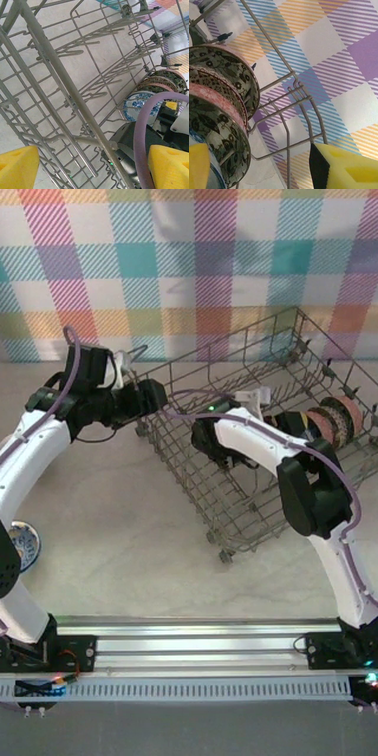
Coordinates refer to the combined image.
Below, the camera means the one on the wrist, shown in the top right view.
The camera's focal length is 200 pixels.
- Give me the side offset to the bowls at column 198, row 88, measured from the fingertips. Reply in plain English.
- The left/right gap between the gripper fingers and the bowls at column 198, row 88 measures 0.046 m to the left.
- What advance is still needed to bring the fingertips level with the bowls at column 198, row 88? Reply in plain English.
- Moving straight along its axis, the tool tip reaches the level of the bowls at column 198, row 88 after 0.063 m.
